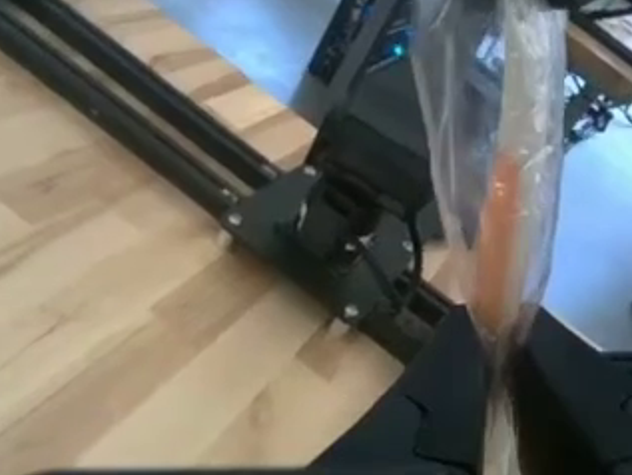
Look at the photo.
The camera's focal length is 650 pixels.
Question: Give the depth of pixel (28, 328) relative to the camera.
Answer: 0.396 m

Question: How far back from the lens is pixel (144, 2)?
Answer: 0.702 m

Question: Determine whether pixel (66, 276) or pixel (282, 48) is closer to the camera.
Answer: pixel (66, 276)

